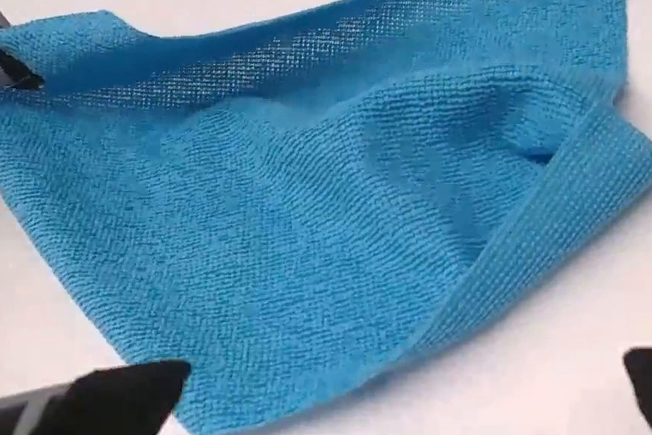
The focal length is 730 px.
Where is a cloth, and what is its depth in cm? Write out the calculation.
Location: (295, 203)
Endpoints: (38, 250), (617, 112)
Apparent size = √((617 − 38)² + (250 − 112)²) = 595 px
Actual size ≈ 20.7 cm
Distance from the camera = focal length × actual size ÷ apparent size = 730 × 20.7 ÷ 595 = 25.4 cm
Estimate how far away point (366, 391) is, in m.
0.21
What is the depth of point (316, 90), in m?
0.30
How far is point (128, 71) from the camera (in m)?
0.29
